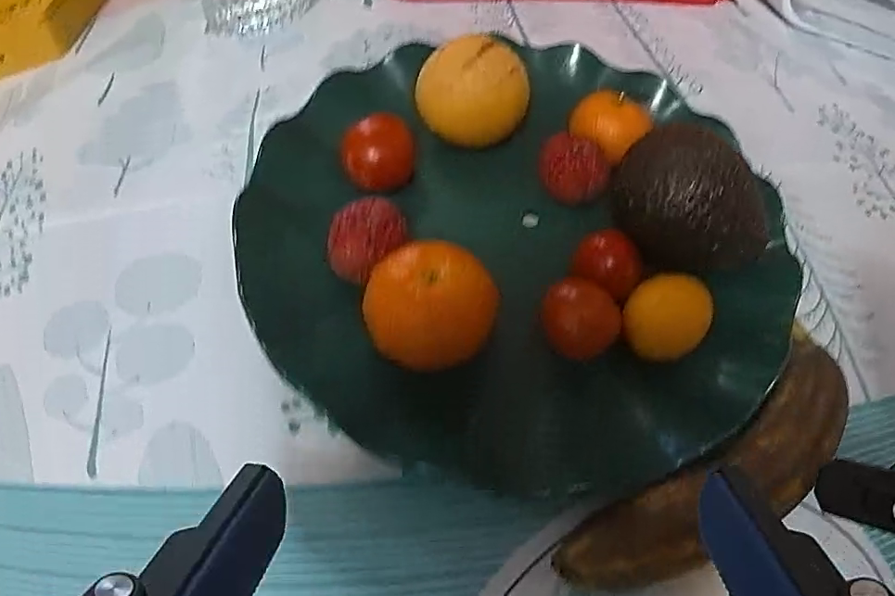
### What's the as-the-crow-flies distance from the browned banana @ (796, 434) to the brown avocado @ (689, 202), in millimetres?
94 mm.

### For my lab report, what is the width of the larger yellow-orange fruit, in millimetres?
52 mm.

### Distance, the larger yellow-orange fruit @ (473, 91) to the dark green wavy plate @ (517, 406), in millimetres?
134 mm.

